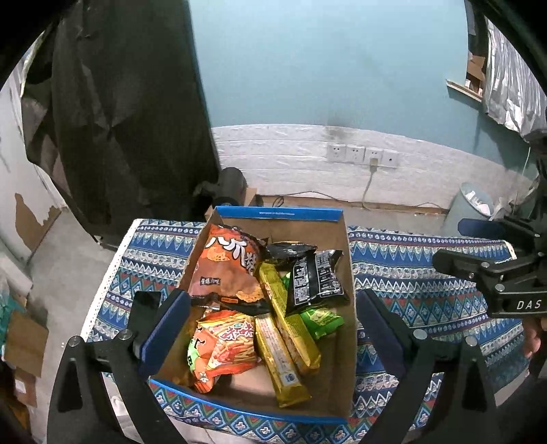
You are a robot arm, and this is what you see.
The depth of the large orange chip bag at (228, 269) is 26 cm.
The estimated depth of the green packet at (321, 319) from the camera is 27 cm.
The distance from the green packet at (321, 319) to the patterned tablecloth at (427, 273) is 27 cm.
As the crow flies, the black packet at (315, 280) to the smaller orange bag at (226, 345) is 14 cm.
